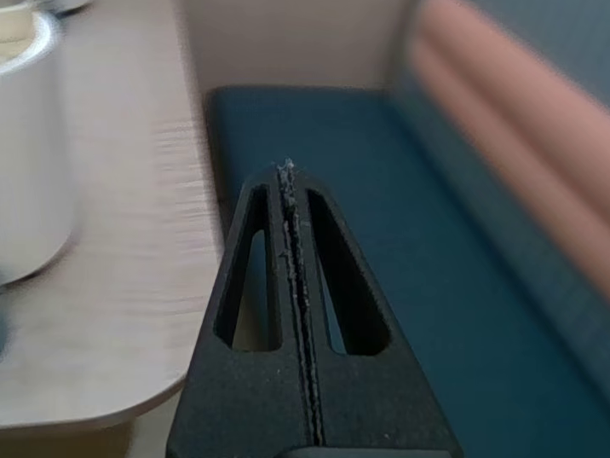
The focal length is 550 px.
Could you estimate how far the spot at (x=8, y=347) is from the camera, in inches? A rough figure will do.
Roughly 19in.
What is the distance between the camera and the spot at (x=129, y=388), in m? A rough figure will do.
Roughly 0.48m.
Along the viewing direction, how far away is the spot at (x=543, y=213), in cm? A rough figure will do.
Roughly 104cm.
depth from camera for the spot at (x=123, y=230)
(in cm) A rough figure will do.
Roughly 63cm.
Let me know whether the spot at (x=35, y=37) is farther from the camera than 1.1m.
No.
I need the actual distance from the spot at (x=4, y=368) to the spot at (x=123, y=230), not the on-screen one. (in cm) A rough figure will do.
Roughly 21cm.
